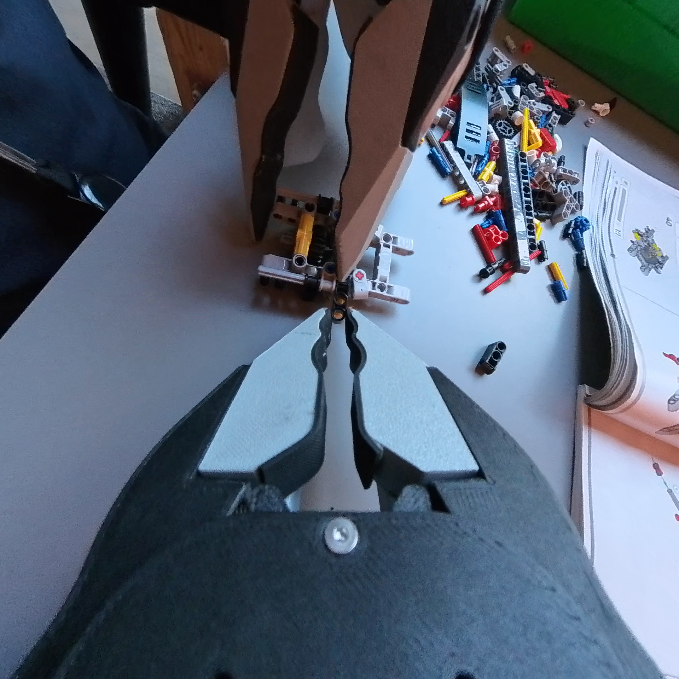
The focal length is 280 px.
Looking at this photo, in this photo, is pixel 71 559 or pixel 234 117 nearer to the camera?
pixel 71 559

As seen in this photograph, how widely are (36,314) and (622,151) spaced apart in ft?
1.587

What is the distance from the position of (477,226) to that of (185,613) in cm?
24.0

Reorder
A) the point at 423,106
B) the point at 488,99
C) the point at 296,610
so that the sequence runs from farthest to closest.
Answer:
the point at 488,99
the point at 423,106
the point at 296,610

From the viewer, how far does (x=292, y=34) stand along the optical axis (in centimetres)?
11.2

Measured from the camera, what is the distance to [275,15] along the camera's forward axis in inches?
4.43

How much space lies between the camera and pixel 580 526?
162mm

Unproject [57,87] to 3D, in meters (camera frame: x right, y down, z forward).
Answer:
(-0.162, -0.145, 0.164)

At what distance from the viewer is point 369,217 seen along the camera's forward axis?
0.418 ft

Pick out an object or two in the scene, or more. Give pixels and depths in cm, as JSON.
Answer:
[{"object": "small black pin connector", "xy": [338, 302], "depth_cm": 14.9}, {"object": "grey-and-yellow brick assembly", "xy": [312, 253], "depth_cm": 15.7}]

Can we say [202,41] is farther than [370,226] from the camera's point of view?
Yes

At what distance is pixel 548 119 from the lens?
26.4cm

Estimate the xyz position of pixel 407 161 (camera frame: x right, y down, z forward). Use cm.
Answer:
(2.8, -7.3, 11.7)

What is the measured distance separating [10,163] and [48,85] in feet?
0.205

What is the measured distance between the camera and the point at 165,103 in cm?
101.7

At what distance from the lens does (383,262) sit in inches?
6.61

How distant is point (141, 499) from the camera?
5.8 cm

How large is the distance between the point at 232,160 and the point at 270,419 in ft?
0.590
